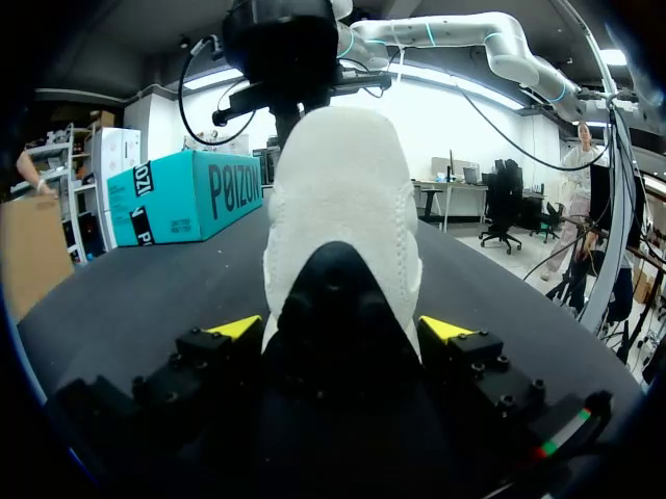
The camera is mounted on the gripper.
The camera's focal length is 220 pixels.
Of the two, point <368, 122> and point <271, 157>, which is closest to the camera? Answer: point <368, 122>
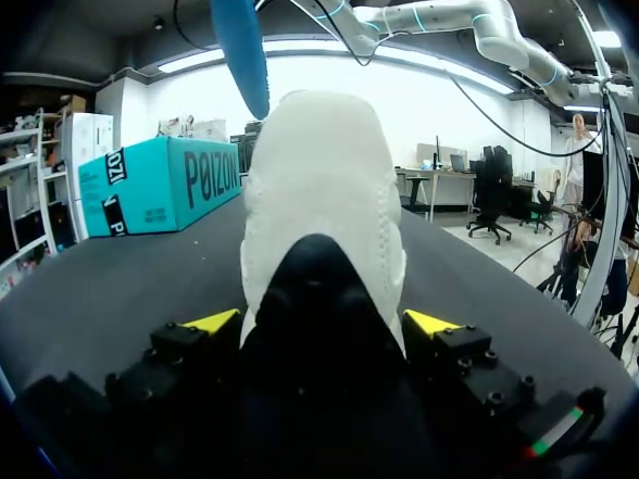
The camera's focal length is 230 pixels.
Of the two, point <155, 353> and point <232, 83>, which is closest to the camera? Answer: point <155, 353>
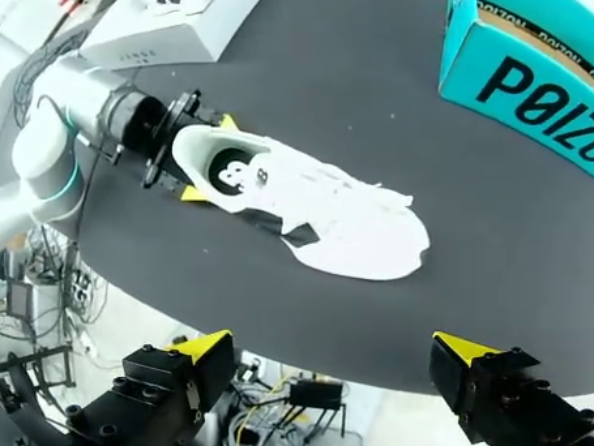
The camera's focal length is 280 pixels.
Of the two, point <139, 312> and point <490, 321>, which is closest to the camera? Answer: point <490, 321>
